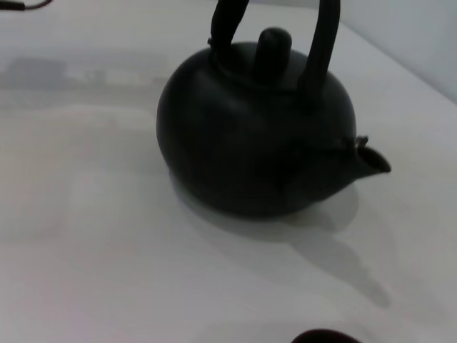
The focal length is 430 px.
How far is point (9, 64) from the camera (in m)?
0.41
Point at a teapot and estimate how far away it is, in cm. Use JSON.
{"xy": [258, 137], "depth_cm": 23.4}
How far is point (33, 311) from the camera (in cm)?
20.6
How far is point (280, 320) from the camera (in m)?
0.22
